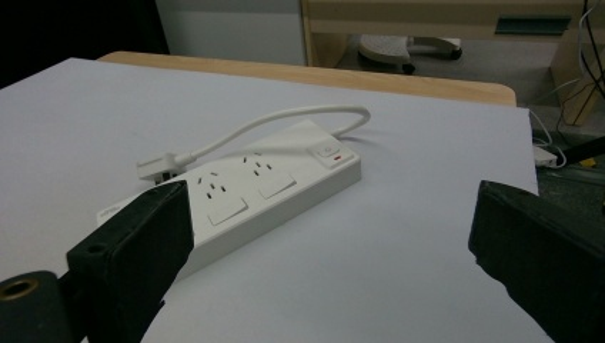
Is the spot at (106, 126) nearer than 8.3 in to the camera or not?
nope
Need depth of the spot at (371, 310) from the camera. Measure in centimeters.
The depth is 19.5 cm.
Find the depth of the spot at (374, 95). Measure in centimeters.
About 39.6 cm from the camera.
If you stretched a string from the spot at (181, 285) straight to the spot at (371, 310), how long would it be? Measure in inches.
Roughly 5.3 in.
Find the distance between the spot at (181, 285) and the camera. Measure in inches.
The camera is 8.8 in from the spot at (181, 285).
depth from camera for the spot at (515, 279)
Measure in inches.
Roughly 3.0 in from the viewpoint.
